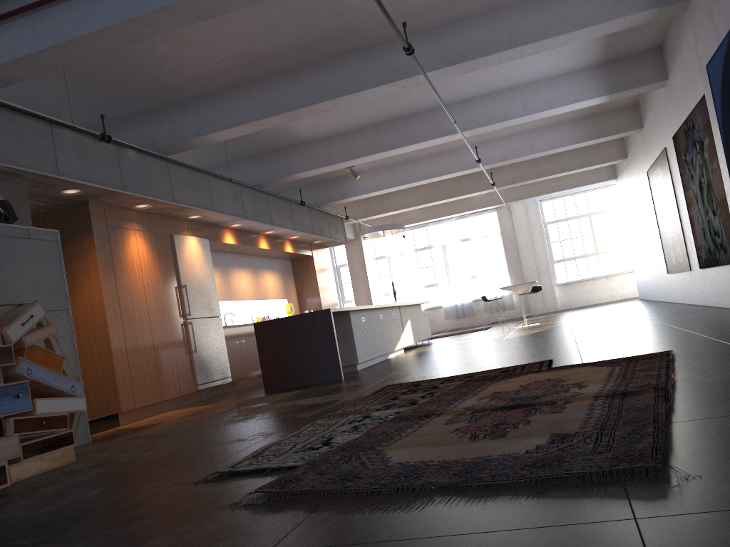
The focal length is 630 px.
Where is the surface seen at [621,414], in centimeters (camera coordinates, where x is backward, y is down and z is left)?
(-293, 59, -107)

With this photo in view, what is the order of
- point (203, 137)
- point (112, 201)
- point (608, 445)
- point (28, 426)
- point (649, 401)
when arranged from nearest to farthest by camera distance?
point (608, 445)
point (649, 401)
point (28, 426)
point (112, 201)
point (203, 137)

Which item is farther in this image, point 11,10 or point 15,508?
point 11,10

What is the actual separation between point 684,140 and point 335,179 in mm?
7248

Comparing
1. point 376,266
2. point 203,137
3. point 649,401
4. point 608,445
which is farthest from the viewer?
point 376,266

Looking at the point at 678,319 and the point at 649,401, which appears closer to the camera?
the point at 649,401

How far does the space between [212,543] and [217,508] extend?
0.49 m

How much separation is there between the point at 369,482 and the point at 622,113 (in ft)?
38.3

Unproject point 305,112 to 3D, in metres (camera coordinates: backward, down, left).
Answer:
(-8.06, -2.24, 1.11)

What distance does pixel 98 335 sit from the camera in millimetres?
7512

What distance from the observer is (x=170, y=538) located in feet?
7.67

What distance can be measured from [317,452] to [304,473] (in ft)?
1.58

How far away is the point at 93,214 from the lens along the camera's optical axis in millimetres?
7609

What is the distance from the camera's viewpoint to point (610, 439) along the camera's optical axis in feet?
8.16

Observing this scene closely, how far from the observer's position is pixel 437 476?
2471mm

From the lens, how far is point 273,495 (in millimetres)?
2707

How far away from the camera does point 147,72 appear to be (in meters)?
7.27

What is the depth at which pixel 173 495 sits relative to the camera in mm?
3072

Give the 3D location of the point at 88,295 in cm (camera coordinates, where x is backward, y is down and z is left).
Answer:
(-755, 9, 364)

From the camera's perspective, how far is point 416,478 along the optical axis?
2.48 meters

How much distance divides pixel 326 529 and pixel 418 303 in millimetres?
11600

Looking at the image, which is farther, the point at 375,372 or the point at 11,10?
the point at 375,372

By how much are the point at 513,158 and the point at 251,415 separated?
881cm
